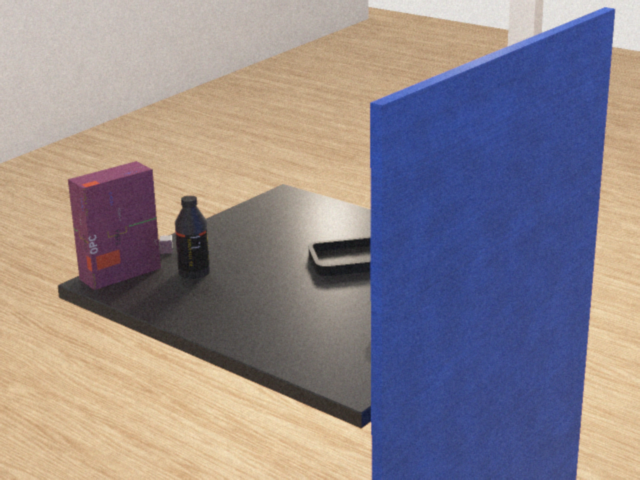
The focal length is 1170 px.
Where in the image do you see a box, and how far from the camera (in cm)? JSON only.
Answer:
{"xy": [115, 224], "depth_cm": 214.8}

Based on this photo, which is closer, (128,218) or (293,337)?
(293,337)

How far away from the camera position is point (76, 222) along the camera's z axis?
2.14 m

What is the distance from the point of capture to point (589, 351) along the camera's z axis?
137.76 inches

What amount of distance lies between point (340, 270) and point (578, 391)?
0.53 m

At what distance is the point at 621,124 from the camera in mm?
5383

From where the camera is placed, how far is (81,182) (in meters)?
2.11

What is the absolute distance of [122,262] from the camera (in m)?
2.18

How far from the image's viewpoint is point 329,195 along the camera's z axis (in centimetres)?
466.9

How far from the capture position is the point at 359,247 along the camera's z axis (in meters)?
2.31

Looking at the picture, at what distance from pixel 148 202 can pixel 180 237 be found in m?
0.09

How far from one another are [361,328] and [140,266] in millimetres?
469

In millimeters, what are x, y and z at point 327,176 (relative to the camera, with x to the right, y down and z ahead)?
(31, -263, 4860)

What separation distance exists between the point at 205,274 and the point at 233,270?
56 millimetres

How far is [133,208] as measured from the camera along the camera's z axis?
2.16 m

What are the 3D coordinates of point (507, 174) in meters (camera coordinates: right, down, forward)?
(0.294, -0.103, 1.839)

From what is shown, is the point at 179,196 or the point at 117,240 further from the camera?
the point at 179,196

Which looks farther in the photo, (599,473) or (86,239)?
(599,473)
